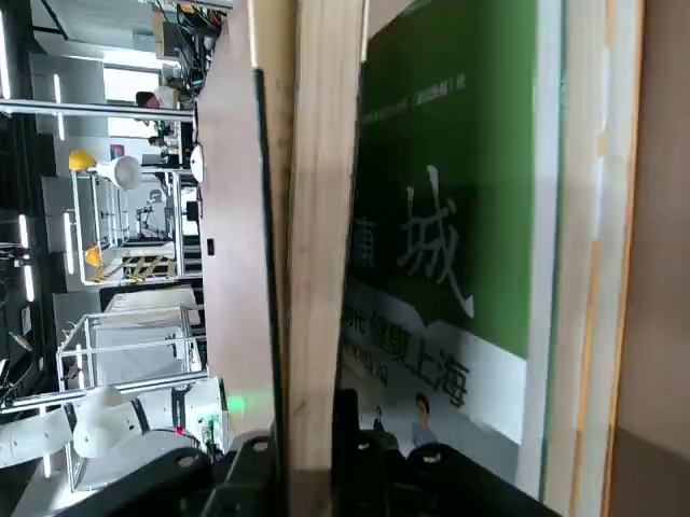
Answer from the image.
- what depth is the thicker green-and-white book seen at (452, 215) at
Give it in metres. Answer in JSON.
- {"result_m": 0.14}
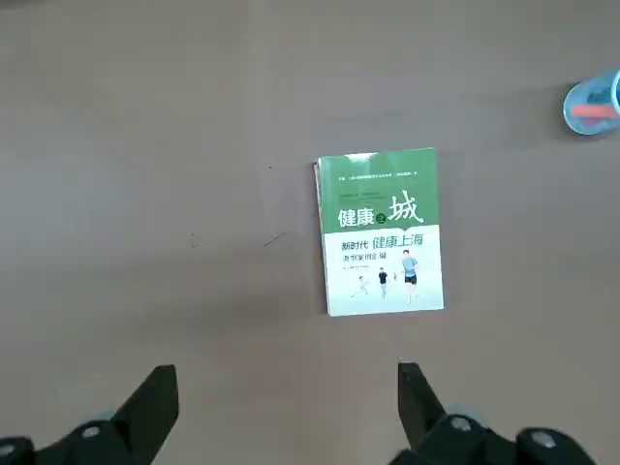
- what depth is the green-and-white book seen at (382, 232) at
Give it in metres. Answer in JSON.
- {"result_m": 0.56}
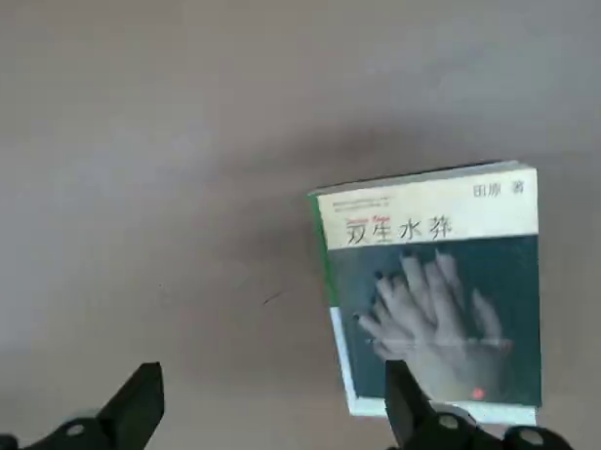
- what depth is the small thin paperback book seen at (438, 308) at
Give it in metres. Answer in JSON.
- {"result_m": 0.33}
